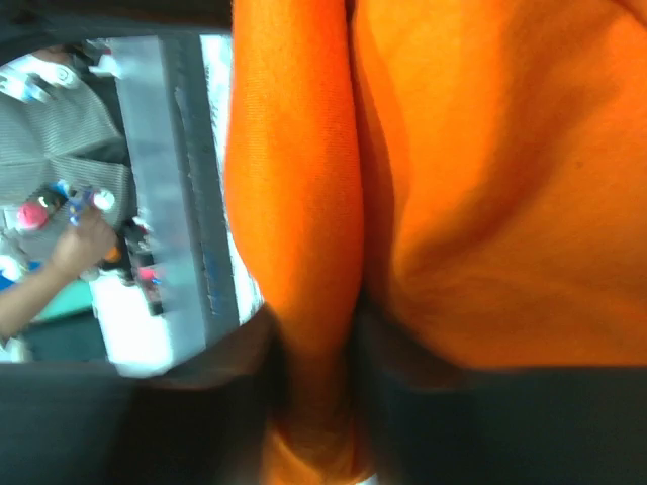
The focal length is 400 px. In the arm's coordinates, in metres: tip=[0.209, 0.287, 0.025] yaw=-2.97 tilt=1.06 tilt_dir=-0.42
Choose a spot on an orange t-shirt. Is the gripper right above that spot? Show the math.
Orange t-shirt: at (441, 156)
Spot straight below the gripper: (352, 287)
Offset right in the image ~ 0.050 m
Offset up in the image ~ 0.058 m
Image right, in the arm's axes = (cos(yaw), sin(yaw)) = (cos(-2.97), sin(-2.97)) = (-0.985, -0.171)
Image up, in the arm's axes = (-sin(yaw), cos(yaw)) = (0.171, -0.985)
Move = offset right * image right + offset up * image up = 0.050 * (-0.985, -0.171) + 0.058 * (0.171, -0.985) = (-0.039, -0.066) m
Goal = tip + move = (0.209, 0.287) + (-0.039, -0.066) = (0.170, 0.221) m
Length of the move = sqrt((-0.039)**2 + (-0.066)**2) = 0.077 m
Lined up (within 0.02 m)? 0.077 >= 0.02, so no
